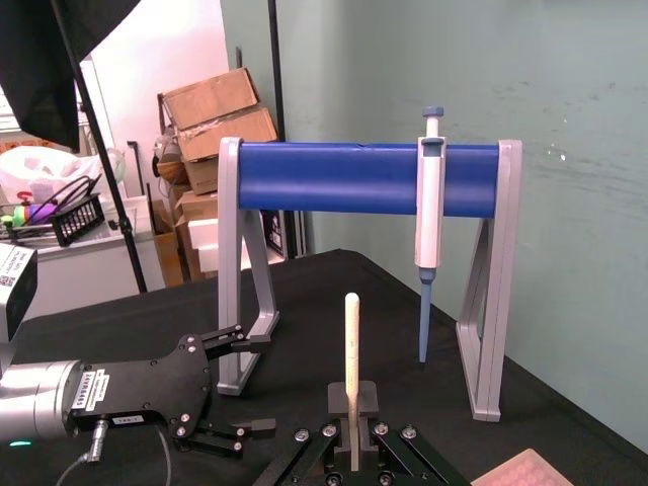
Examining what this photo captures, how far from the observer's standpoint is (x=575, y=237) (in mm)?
673

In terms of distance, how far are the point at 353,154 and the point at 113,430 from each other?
0.374m

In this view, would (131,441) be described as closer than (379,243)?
Yes

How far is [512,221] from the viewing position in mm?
371

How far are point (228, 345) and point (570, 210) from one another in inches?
24.09

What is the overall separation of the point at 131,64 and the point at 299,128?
4.143 feet

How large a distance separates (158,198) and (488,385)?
246.0 cm

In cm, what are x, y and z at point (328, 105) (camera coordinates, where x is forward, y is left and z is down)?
(136.8, -0.2, -49.4)

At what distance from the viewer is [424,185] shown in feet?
1.180

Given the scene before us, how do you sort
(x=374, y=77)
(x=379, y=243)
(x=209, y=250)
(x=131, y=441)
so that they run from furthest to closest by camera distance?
(x=209, y=250) > (x=379, y=243) > (x=374, y=77) > (x=131, y=441)

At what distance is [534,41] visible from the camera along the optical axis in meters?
0.666

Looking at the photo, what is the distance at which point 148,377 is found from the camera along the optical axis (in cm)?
31.0

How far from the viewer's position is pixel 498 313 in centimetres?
38.8

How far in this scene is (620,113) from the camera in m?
0.573

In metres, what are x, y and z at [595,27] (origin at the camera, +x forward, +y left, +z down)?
(0.581, -0.393, -0.326)

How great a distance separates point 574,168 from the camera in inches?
25.60

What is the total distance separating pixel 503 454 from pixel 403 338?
7.70 inches

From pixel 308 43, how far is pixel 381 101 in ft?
1.642

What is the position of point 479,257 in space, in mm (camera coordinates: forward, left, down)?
(472, -180, 10)

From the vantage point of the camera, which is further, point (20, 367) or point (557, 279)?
point (557, 279)

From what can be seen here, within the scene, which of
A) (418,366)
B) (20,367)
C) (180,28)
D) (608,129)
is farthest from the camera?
(180,28)

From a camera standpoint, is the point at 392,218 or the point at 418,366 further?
the point at 392,218

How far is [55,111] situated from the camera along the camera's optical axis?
93.8 cm
